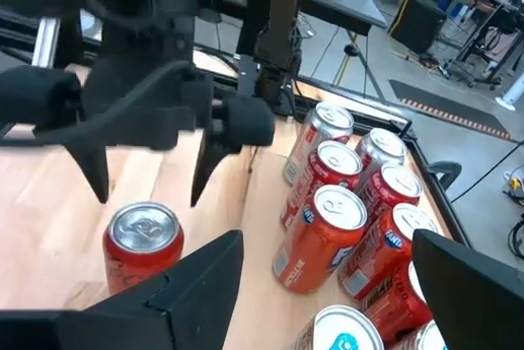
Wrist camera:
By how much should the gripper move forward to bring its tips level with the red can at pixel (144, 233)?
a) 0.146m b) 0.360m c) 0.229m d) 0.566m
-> a
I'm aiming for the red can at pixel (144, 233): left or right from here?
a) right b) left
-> b
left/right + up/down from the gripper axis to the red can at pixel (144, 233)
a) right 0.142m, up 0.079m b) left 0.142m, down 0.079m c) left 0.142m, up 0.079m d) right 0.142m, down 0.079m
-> b
